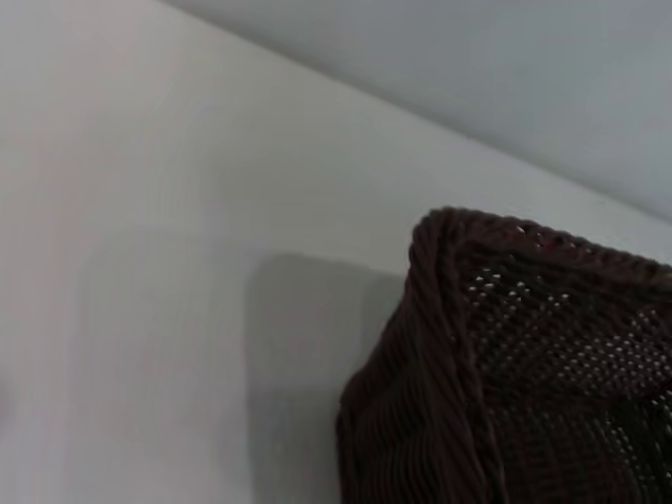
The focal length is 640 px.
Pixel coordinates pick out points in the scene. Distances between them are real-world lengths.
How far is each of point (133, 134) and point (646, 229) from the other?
53.3 cm

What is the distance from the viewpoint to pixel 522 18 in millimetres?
450

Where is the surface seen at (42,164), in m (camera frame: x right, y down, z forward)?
(-0.122, -0.039, 0.276)

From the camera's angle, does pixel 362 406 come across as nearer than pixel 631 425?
Yes

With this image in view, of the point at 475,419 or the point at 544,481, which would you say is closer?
the point at 475,419

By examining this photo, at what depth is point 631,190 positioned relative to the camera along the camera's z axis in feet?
2.098

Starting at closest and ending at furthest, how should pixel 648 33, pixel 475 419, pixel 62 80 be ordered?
1. pixel 475 419
2. pixel 62 80
3. pixel 648 33

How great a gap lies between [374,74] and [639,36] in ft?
0.646

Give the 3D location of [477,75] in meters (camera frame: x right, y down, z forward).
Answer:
(0.112, -0.137, 0.488)

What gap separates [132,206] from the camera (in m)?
0.292

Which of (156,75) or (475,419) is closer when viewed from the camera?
(475,419)

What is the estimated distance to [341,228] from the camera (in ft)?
1.215

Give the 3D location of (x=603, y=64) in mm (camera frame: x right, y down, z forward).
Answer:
(210, -146, 494)

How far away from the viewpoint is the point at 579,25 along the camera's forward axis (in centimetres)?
46.1

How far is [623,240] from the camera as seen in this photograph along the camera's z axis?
0.601 m

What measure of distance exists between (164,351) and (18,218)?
3.06 inches

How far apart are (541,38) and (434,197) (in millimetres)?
142

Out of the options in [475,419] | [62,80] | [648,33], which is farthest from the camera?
[648,33]

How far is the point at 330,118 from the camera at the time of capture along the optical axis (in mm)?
426

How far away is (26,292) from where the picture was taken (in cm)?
24.3

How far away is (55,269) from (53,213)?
1.05 inches

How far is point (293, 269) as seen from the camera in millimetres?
330
